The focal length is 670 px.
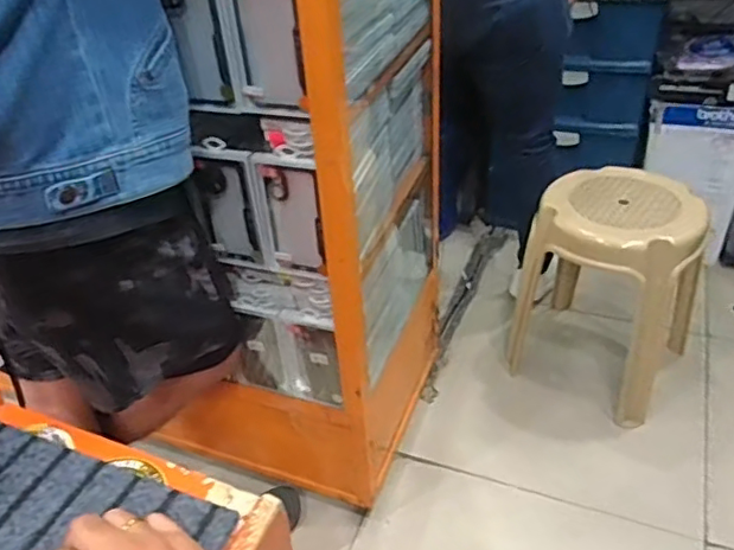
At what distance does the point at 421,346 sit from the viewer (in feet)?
4.99

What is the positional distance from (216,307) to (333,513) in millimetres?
598

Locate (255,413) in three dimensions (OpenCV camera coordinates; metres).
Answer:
(-0.215, 0.266, 1.279)

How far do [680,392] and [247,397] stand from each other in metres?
0.97

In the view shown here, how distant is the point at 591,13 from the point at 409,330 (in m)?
0.93

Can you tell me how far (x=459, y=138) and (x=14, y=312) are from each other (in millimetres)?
1515

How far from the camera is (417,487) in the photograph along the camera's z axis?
1.39 m

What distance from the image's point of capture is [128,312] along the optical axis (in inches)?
33.87

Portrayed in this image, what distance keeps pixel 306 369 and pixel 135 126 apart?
51.1 cm

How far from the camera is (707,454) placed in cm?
141.3

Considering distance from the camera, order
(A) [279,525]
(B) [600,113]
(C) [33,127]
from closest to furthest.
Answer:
(A) [279,525] < (C) [33,127] < (B) [600,113]

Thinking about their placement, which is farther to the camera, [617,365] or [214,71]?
[617,365]

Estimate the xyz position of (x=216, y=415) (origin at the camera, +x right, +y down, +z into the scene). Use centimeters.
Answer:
(-30.3, 28.2, 132.9)

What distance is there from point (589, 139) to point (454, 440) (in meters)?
0.93

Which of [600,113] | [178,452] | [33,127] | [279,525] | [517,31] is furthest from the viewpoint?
[600,113]

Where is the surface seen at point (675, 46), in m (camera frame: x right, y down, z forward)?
(0.781, -0.580, 1.740)

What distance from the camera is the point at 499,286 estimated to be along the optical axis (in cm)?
190.1

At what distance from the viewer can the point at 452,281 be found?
6.394ft

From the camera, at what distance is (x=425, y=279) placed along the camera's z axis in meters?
1.43

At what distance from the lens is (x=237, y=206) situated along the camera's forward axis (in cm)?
94.7

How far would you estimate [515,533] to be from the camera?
1.28m

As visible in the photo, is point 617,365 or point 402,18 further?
point 617,365

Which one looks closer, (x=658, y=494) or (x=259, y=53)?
(x=259, y=53)
